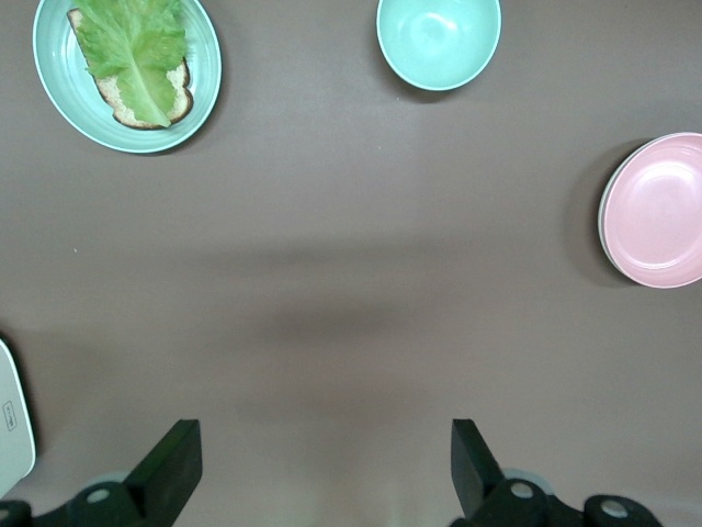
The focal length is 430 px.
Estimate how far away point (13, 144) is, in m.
0.502
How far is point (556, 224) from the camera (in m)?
0.563
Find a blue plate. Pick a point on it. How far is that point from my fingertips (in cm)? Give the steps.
Where the fingertips would meet: pixel (327, 429), depth ≈ 16.4 cm
Blue plate: pixel (437, 43), depth ≈ 49.2 cm
Ahead = object depth − fingertip depth = 49.2 − 16.4 = 32.8 cm
Right of the fingertips ≈ 10.7 cm
Down from the fingertips ≈ -32.4 cm
Distance = √(ahead² + right² + down²) = √(32.8² + 10.7² + (-32.4)²) = 47.3 cm
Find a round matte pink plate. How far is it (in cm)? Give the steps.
Location: (652, 200)
Edge pixels: (650, 143), (650, 286)
Size in pixels = 286 − 143 = 143 px
Physical size ≈ 18.7 cm
Distance = focal length × physical size / size in pixels = 430 × 18.7 / 143 = 56.2 cm
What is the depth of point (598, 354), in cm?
61.2
